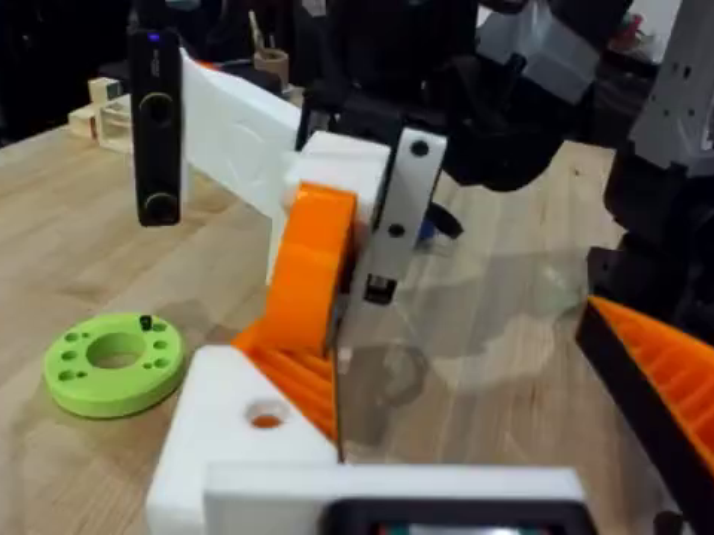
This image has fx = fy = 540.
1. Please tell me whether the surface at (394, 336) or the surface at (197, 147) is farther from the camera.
the surface at (394, 336)
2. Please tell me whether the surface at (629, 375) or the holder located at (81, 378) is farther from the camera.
the holder located at (81, 378)
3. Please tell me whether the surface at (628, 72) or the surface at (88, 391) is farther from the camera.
the surface at (628, 72)
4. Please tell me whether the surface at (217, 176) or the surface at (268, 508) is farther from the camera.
the surface at (217, 176)
